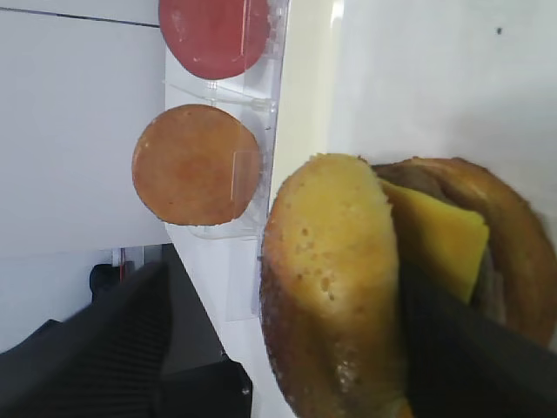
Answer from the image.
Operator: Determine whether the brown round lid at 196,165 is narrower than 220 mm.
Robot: Yes
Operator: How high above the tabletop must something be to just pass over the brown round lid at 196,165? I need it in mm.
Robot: 93 mm
